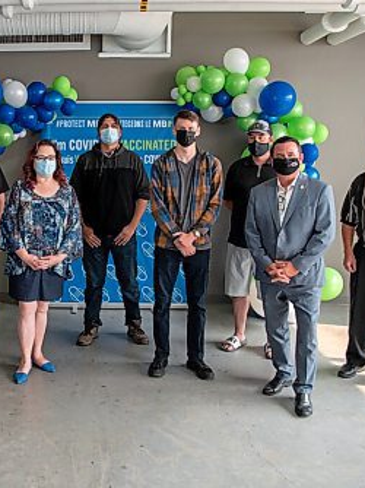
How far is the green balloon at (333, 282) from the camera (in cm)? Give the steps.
Edge pixels: (332, 267), (327, 302)
True size ≈ 30.4 cm
Size in the image = √((332 - 327)² + (302 - 267)²) = 35 px
Focal length ≈ 610 px
Depth = focal length · true size / size in the image = 610 · 30.4 / 35 = 529.8 cm
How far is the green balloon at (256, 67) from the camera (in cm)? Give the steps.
Edge pixels: (246, 71), (270, 71)
True size ≈ 20.4 cm
Size in the image = 270 - 246 = 24 px
Depth = focal length · true size / size in the image = 610 · 20.4 / 24 = 518.5 cm
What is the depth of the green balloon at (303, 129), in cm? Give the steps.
Edge pixels: (286, 127), (315, 127)
True size ≈ 23.8 cm
Size in the image = 315 - 286 = 29 px
Depth = focal length · true size / size in the image = 610 · 23.8 / 29 = 500.6 cm
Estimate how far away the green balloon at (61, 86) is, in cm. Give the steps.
Edge pixels: (53, 81), (69, 91)
True size ≈ 16.9 cm
Size in the image = √((69 - 53)² + (91 - 81)²) = 19 px
Depth = focal length · true size / size in the image = 610 · 16.9 / 19 = 542.6 cm
